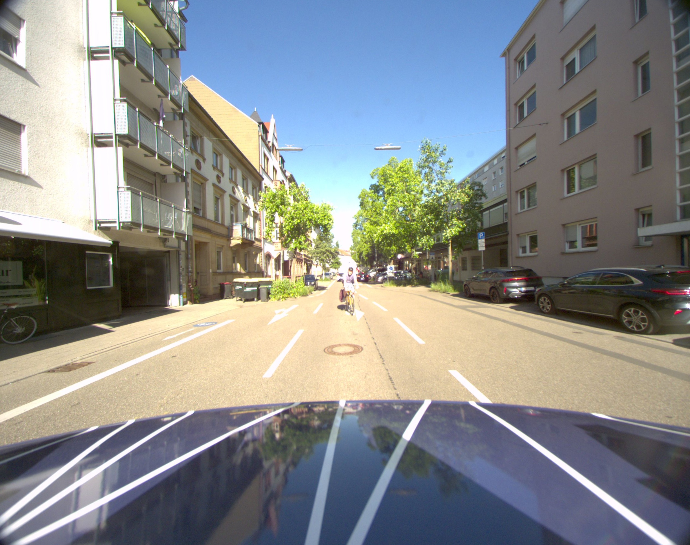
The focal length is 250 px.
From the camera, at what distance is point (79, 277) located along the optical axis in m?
7.77

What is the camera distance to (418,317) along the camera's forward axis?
889 centimetres

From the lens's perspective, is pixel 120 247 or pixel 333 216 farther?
pixel 333 216

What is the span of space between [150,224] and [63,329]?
3974mm

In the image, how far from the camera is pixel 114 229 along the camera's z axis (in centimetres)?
803

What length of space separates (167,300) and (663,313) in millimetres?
16679

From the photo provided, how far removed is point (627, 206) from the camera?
32.3 feet

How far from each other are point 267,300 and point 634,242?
16543 millimetres

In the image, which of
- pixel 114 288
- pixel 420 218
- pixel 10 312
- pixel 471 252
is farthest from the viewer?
pixel 471 252

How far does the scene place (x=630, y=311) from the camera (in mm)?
6017

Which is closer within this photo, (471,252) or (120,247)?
(120,247)

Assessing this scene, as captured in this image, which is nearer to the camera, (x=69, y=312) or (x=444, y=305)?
(x=69, y=312)

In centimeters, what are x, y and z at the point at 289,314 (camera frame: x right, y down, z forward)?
(-229, 174, 1040)

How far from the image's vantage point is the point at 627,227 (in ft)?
32.3

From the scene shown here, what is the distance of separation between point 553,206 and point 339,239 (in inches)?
1217

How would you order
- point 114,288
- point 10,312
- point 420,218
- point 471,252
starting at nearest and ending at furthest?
point 10,312 → point 114,288 → point 420,218 → point 471,252

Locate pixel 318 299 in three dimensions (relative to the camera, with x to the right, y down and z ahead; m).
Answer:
(-1.69, 1.71, 15.89)

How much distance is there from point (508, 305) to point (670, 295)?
6.04 metres

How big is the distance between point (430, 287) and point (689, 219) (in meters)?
14.5

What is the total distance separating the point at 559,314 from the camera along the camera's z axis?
8.10 meters

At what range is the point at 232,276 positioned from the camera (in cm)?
1821

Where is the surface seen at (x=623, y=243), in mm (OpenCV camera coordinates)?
(10905, -1131, 10010)

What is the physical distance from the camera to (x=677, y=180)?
843cm
